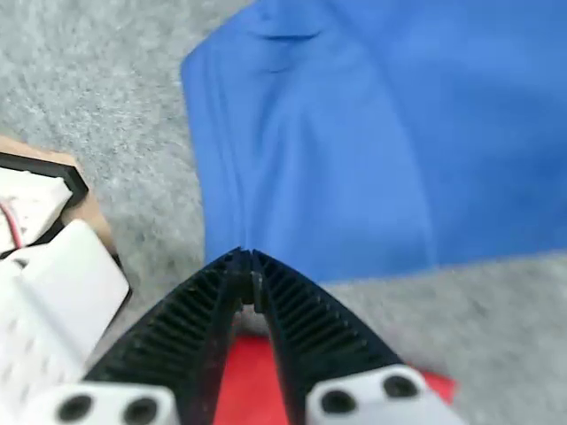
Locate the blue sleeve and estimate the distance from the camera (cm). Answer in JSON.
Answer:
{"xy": [354, 133], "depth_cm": 17.3}

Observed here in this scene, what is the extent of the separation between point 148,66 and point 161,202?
6.2cm

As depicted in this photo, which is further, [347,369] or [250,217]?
[250,217]

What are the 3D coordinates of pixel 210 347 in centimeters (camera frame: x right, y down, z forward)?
(-1.6, 3.3, 9.4)

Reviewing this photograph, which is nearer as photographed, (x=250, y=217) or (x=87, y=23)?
(x=87, y=23)

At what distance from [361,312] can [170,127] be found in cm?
13.7

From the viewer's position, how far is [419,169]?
178mm

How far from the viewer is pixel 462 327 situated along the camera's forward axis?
0.718 feet

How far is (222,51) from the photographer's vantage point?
161 millimetres

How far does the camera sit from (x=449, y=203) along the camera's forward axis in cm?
18.5

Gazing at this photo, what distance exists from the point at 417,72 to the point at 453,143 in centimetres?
3.5

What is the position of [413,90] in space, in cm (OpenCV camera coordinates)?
(5.5, -4.7, 16.4)

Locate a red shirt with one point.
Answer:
(432, 386)

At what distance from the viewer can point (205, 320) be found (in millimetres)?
100

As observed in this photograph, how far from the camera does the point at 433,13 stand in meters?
0.151

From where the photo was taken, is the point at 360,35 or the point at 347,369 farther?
the point at 360,35

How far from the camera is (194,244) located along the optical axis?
203mm

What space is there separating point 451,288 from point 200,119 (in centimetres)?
15.0

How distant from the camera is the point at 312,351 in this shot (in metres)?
0.089
